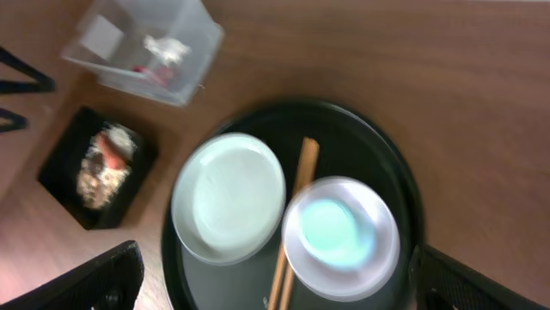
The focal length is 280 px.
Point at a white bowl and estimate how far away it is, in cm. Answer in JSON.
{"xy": [228, 196], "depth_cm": 42.5}
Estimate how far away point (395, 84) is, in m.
0.38
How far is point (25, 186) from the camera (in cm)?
67.8
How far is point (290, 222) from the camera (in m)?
0.32
